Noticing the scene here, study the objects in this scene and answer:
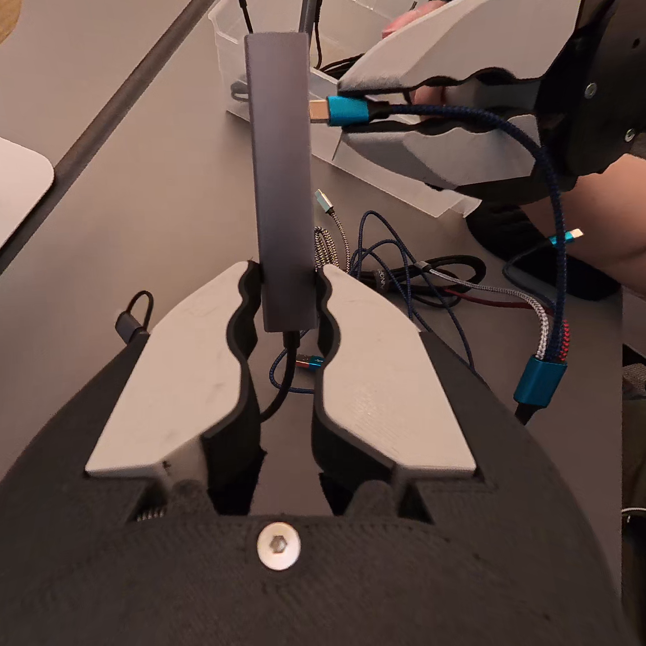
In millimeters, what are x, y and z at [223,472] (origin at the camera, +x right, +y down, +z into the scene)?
(-20, 29, 73)

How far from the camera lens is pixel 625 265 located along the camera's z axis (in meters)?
0.370

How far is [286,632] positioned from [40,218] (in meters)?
0.380

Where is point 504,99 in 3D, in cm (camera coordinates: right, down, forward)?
(8.2, -10.4, 16.8)

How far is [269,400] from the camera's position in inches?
12.19

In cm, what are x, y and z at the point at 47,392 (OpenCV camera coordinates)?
(-21.4, 5.2, 26.6)

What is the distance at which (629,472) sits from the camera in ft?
1.318

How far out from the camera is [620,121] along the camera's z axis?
16.9 centimetres

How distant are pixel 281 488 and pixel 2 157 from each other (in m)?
0.386

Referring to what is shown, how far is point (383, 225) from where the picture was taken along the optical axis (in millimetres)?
388

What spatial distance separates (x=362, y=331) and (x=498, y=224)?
1.192 ft

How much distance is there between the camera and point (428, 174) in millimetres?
147

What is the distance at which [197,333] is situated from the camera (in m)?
0.091

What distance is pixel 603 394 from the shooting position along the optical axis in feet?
1.297

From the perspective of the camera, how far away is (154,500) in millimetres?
63

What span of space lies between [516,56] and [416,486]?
0.507 ft

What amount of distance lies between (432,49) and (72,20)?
47.4cm
